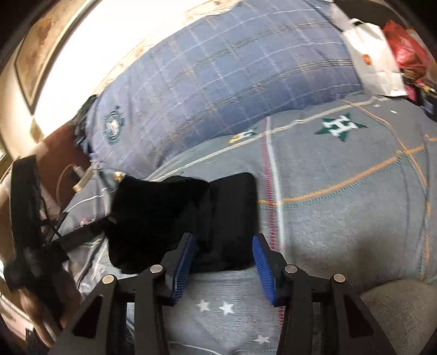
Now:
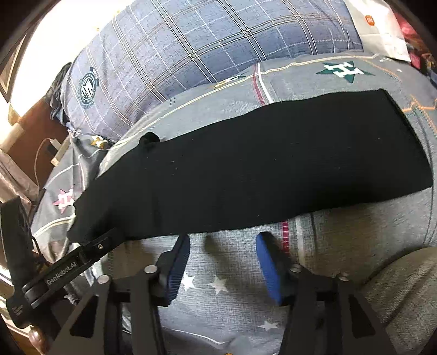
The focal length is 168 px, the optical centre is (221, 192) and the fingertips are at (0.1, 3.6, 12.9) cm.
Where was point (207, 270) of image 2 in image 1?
[218, 297]
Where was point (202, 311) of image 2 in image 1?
[212, 327]
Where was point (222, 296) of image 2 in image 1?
[228, 316]
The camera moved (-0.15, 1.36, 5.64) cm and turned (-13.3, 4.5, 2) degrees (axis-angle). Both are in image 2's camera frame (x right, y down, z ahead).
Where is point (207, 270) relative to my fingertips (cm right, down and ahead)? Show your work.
In image 1: (218, 297)
Lens distortion: too large to triangulate
Depth by eye ≈ 13.0 cm
Right of the camera ≈ -1.2 cm
Down from the camera ≈ 6.5 cm
From the fingertips = (right, down, depth) - fingertips = (-1.2, 6.5, 13.0) - (0.1, 3.6, 12.9) = (-1.3, 2.9, 0.1) cm
Between the fingers? no
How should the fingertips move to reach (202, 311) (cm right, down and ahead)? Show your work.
In image 1: (212, 327)
Lens distortion: too large to triangulate
Depth by eye ≈ 11.8 cm
Right of the camera ≈ -1.6 cm
Down from the camera ≈ 10.2 cm
From the fingertips = (right, down, depth) - fingertips = (-1.6, 10.2, 11.8) - (0.1, 3.6, 12.9) = (-1.7, 6.6, -1.1) cm
Between the fingers? no
